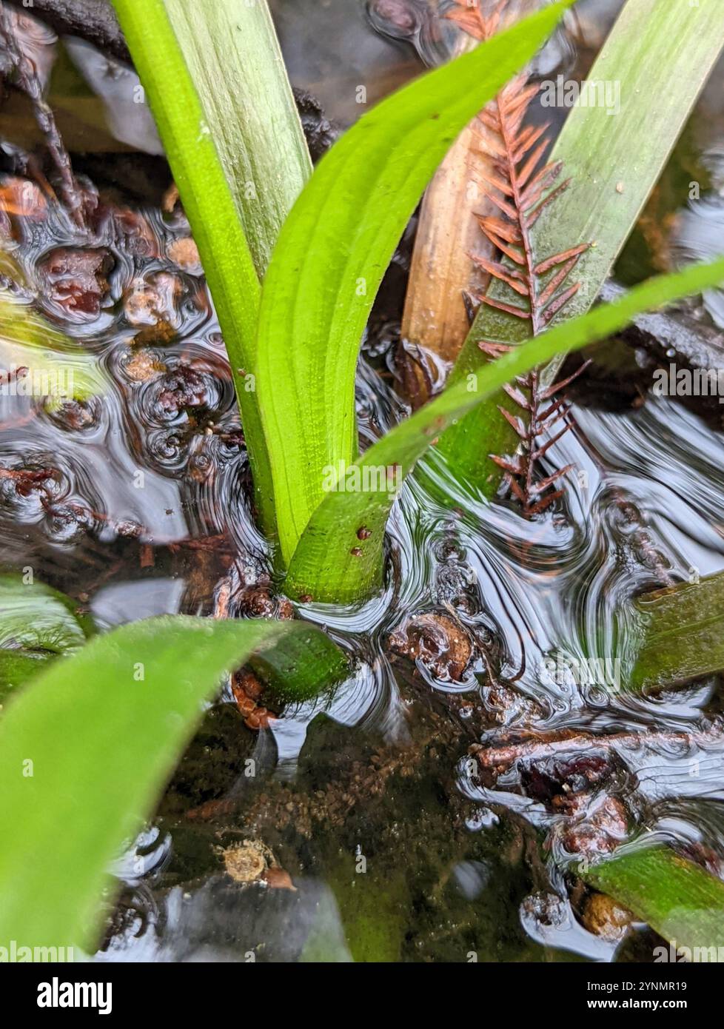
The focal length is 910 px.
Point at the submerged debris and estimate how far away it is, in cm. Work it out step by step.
Position in the image: (435, 644)
Edge pixels: (398, 628), (469, 661)
Span in pixels = √((469 − 398)² + (661 − 628)²) = 78 px
Physical span ≈ 1.6 cm
Distance from the camera = focal length × physical span / span in pixels = 910 × 1.6 / 78 = 18.7 cm
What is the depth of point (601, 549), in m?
0.205
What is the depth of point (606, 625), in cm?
19.4
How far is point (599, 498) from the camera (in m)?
0.212
